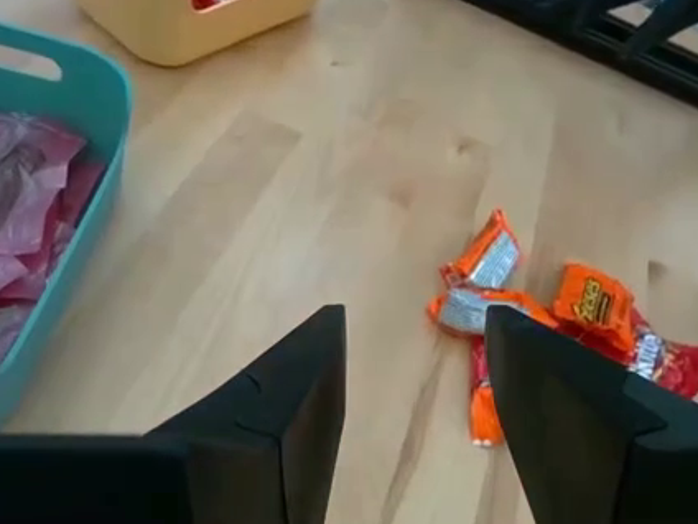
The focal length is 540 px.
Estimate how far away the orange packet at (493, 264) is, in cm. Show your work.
Actual span ≈ 3.4 cm
Edge pixels: (470, 243), (508, 278)
Apparent span = √((508 − 470)² + (278 − 243)²) = 52 px
Depth = focal length × actual span ÷ apparent span = 540 × 3.4 ÷ 52 = 35.3 cm
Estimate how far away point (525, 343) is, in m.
0.086
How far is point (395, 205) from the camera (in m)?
0.385
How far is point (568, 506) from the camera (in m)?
0.073
